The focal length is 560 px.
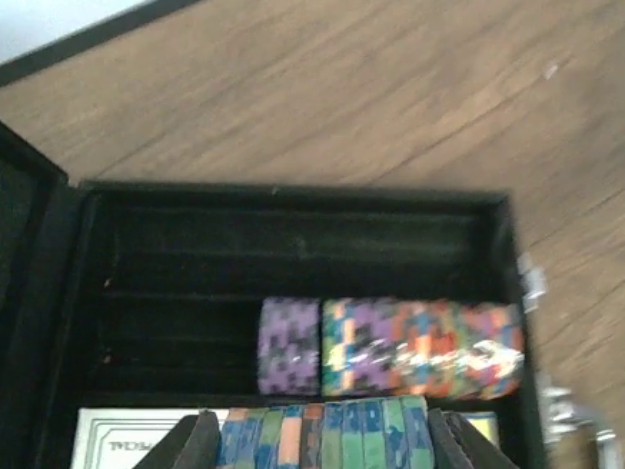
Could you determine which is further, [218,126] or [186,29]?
[186,29]

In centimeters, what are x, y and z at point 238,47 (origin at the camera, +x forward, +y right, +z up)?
(34.4, -4.5, 11.4)

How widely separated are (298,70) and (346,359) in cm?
19.1

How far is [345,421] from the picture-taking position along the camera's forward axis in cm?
9.1

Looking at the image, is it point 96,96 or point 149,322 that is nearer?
point 149,322

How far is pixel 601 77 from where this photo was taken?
0.342 meters

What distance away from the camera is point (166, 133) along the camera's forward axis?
12.37 inches

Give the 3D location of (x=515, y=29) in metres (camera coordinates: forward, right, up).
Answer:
(0.358, 0.130, 0.132)

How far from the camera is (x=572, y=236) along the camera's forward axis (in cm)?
29.2

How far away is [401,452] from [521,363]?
0.154 meters

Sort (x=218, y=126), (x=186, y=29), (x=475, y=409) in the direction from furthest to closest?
(x=186, y=29)
(x=218, y=126)
(x=475, y=409)

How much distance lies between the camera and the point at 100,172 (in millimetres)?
302

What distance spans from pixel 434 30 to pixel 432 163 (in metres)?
0.101

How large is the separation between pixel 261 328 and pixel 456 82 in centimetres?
20.5

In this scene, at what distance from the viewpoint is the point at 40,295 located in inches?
9.03

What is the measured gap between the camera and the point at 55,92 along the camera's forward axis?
1.069 feet

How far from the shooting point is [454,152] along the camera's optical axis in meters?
0.314

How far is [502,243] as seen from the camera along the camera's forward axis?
0.251 meters

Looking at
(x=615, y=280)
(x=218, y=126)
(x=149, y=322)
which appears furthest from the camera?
(x=218, y=126)

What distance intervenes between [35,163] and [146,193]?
0.048 m

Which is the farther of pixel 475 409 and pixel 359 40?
pixel 359 40

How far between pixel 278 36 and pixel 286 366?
21.9cm

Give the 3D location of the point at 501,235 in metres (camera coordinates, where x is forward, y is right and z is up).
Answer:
(0.252, 0.085, 0.000)
